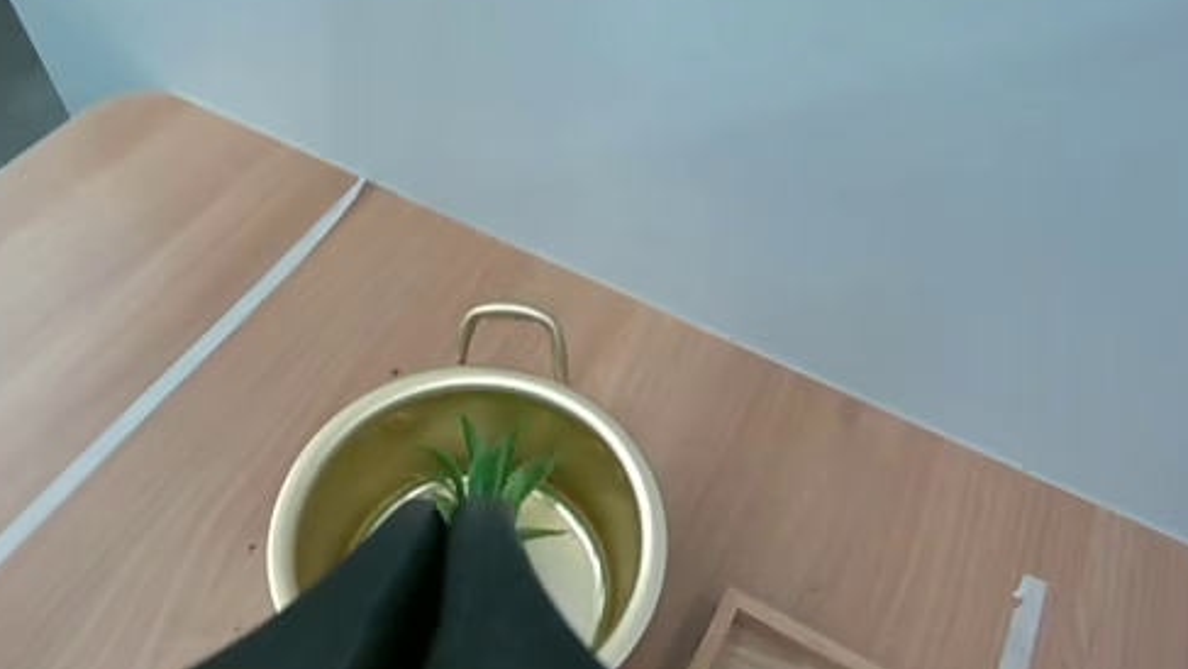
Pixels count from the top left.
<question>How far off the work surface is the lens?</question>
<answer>roughly 43.8 centimetres</answer>
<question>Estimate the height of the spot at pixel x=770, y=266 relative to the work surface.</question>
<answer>roughly 7.2 centimetres</answer>
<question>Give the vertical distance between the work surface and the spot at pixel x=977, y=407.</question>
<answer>roughly 3.2 centimetres</answer>
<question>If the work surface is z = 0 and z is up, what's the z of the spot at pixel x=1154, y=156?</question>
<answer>roughly 21.0 centimetres</answer>
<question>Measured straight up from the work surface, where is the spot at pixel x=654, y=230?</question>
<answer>roughly 6.3 centimetres</answer>
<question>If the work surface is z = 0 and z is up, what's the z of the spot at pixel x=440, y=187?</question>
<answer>roughly 2.3 centimetres</answer>
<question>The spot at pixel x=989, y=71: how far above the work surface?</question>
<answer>roughly 22.3 centimetres</answer>
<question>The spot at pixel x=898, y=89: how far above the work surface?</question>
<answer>roughly 20.1 centimetres</answer>
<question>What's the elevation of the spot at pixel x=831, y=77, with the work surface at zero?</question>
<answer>roughly 19.6 centimetres</answer>
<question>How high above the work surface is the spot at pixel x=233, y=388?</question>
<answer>roughly 0.0 centimetres</answer>
